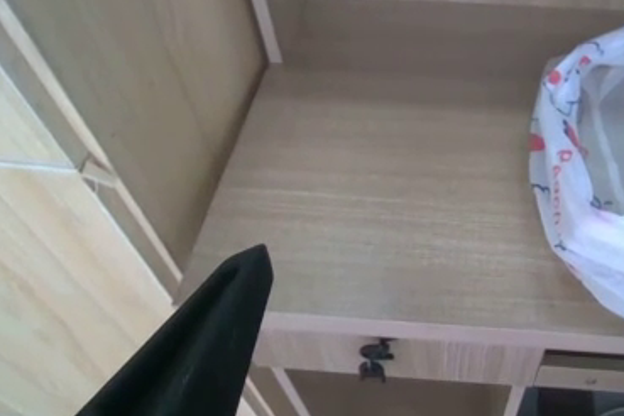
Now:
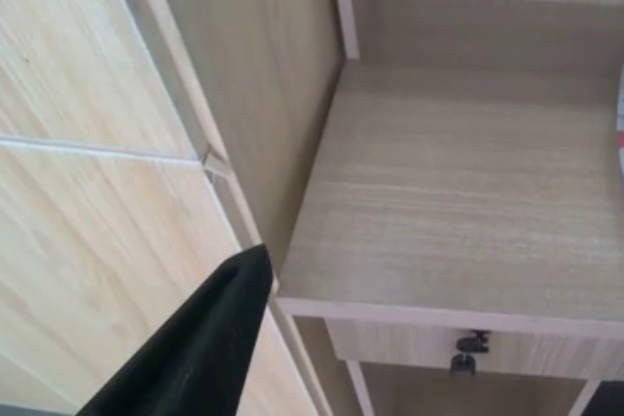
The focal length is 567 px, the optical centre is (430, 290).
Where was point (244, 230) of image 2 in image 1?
[144, 238]
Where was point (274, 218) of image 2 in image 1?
[180, 226]
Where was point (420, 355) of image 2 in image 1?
[334, 362]
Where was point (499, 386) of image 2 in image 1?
[453, 389]
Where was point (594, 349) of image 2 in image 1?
[504, 355]
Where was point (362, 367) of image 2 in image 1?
[288, 374]
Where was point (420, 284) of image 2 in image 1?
[318, 291]
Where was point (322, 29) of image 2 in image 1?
[236, 34]
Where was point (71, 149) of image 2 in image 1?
out of view
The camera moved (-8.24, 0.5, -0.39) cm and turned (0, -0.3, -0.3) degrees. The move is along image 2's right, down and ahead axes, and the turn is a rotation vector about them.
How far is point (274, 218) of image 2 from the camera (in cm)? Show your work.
Same point in image 1: (180, 226)
Lens distortion: small
Without the rotation = (180, 226) rotated by (0, 0.3, 0.3) degrees = (184, 225)
Parallax in x = 184 - 274 = -90 px
Pixels from centre = 184 - 430 = -246 px
Depth = (focal length × move right - pixels from centre × move ahead) / parallax = (567 × (-8.24) - (-246) × (-0.39)) / (-90) = (-4672.08 - 95.94) / (-90) = -4768.02 / (-90) = 53.0 cm
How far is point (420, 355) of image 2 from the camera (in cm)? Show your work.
Same point in image 1: (334, 362)
Lens distortion: small
Without the rotation = (334, 362) rotated by (0, 0.3, 0.3) degrees = (337, 361)
Parallax in x = 337 - 420 = -83 px
Pixels from centre = 337 - 430 = -93 px
Depth = (focal length × move right - pixels from centre × move ahead) / parallax = (567 × (-8.24) - (-93) × (-0.39)) / (-83) = (-4672.08 - 36.27) / (-83) = -4708.35 / (-83) = 56.7 cm
